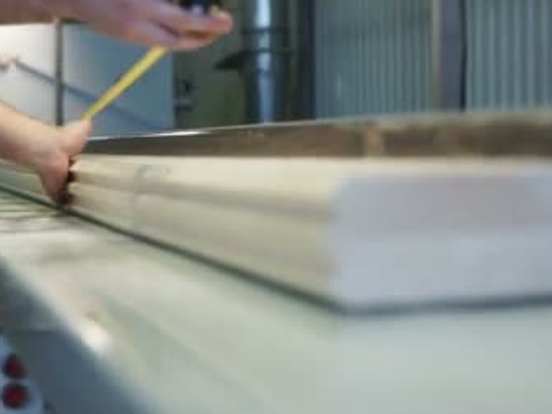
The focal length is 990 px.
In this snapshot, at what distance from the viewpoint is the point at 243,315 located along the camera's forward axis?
561mm

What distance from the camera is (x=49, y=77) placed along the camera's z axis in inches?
130

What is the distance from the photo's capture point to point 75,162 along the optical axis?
1421 millimetres

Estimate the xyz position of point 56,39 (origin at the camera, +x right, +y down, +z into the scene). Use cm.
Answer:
(-70, -54, 321)

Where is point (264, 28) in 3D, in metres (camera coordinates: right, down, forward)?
(-0.04, -0.63, 3.49)

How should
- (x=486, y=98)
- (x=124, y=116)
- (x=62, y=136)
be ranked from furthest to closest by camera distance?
(x=124, y=116) → (x=486, y=98) → (x=62, y=136)

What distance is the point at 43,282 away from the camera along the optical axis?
0.72 meters

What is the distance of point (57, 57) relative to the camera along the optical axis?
3048mm

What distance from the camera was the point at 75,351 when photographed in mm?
539

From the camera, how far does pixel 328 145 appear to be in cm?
88

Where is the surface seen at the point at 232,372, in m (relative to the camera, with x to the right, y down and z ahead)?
(-0.02, 0.07, 0.43)

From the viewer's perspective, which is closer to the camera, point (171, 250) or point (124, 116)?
point (171, 250)

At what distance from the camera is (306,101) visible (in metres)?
3.91

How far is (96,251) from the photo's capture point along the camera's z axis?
0.91 metres

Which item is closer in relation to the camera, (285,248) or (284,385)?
(284,385)

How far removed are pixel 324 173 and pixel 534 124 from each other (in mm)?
129

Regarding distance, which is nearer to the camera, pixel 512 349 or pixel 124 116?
pixel 512 349

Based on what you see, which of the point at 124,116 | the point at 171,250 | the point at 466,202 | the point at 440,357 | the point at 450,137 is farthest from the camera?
the point at 124,116

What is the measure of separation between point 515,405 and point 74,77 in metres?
3.08

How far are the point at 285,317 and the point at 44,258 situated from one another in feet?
1.27

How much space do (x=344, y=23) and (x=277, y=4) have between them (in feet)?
1.02

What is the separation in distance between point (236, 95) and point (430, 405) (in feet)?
13.6

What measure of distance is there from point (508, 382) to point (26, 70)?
3063 millimetres
